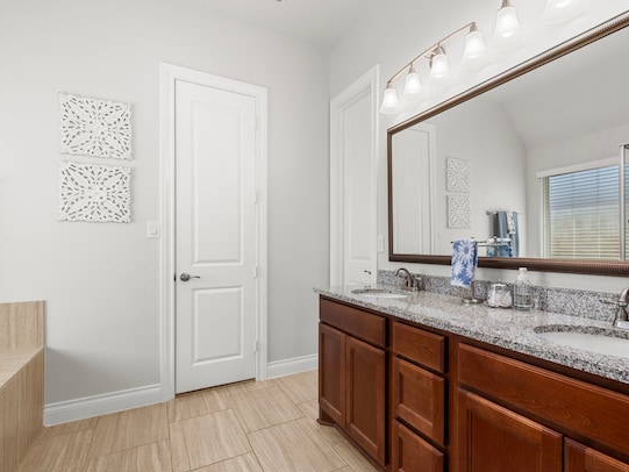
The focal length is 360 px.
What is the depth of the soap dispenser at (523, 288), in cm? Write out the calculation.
Opposite edges: (523, 267), (523, 310)
True size ≈ 18.6 cm
Size in pixels = 310 − 267 = 43 px
Depth = focal length × true size / size in pixels = 360 × 18.6 / 43 = 155.7 cm
